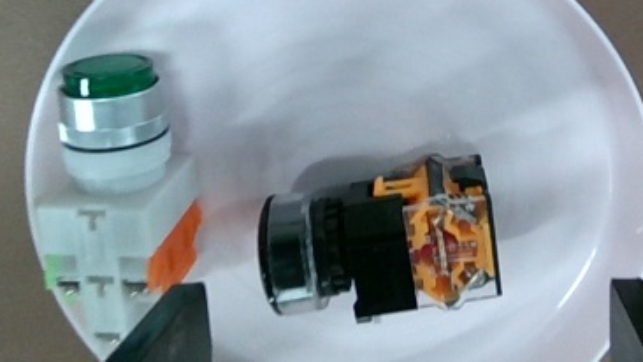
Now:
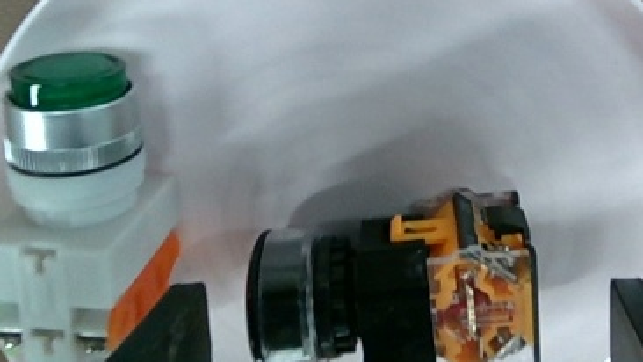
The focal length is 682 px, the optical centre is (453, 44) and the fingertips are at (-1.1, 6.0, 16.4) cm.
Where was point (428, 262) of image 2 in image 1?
[404, 210]
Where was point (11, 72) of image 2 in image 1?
[63, 70]
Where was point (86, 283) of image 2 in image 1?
[130, 237]
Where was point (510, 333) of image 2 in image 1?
[475, 267]
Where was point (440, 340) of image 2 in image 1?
[417, 275]
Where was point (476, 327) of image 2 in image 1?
[447, 263]
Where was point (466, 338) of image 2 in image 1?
[439, 273]
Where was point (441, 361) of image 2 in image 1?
[420, 293]
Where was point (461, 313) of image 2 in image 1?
[433, 252]
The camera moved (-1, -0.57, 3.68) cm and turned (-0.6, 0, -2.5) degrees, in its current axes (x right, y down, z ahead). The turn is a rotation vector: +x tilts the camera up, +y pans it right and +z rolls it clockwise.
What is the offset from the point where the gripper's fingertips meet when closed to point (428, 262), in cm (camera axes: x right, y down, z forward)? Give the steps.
Same point in image 1: (404, 210)
Lens distortion: small
Corrected for the turn = (404, 210) rotated by (0.6, 0, 2.5) degrees = (397, 200)
Disparity in y = 200 - 262 = -62 px
Pixels from centre = 200 - 44 = 156 px
Depth = (focal length · move down - pixels from centre · move ahead) / disparity = (682 · (-0.57) - 156 · 3.68) / (-62) = (-388.74 - 574.08) / (-62) = -962.82 / (-62) = 15.5 cm
Right of the camera = (x - centre x) · depth / focal length = (428 - 453) · 15.5 / 682 = -0.6 cm
Down from the camera = (y - centre y) · depth / focal length = (262 - 44) · 15.5 / 682 = 5.0 cm
Offset = (right, down, depth) - fingertips = (-0.6, 5.0, 15.5) - (-1.1, 6.0, 16.4) = (0.5, -1.0, -0.9) cm
Would the fingertips close on that exact spot? maybe
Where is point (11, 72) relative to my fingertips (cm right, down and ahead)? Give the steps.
Same point in image 1: (63, 70)
Lens distortion: small
Corrected for the turn = (63, 70) rotated by (0.6, 0, 2.5) degrees = (62, 46)
Disparity in x = 62 - 11 = 51 px
Pixels from centre = 62 - 453 = -391 px
Depth = (focal length · move right - pixels from centre · move ahead) / disparity = (682 · (-1) - (-391) · 3.68) / 51 = (-682 - (-1438.88)) / 51 = 756.88 / 51 = 14.8 cm
Right of the camera = (x - centre x) · depth / focal length = (11 - 453) · 14.8 / 682 = -9.6 cm
Down from the camera = (y - centre y) · depth / focal length = (72 - 44) · 14.8 / 682 = 0.6 cm
Offset = (right, down, depth) - fingertips = (-9.6, 0.6, 14.8) - (-1.1, 6.0, 16.4) = (-8.5, -5.4, -1.6) cm
Would the fingertips close on that exact spot? no
